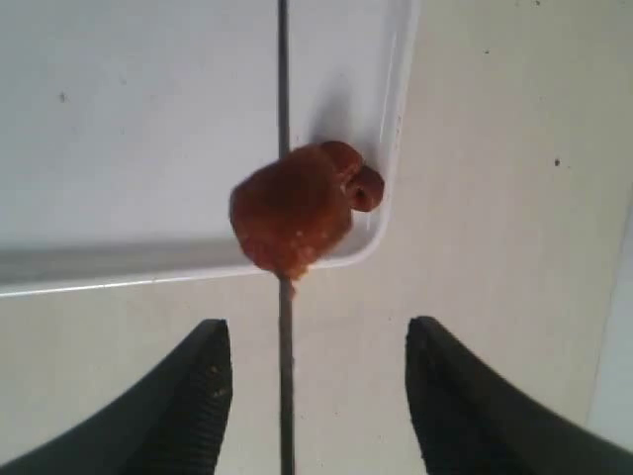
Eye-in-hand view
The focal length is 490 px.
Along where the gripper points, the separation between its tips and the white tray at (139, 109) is 140 mm.
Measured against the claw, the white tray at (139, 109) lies left.
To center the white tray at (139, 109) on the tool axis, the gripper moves 84 mm to the left and 41 mm up.
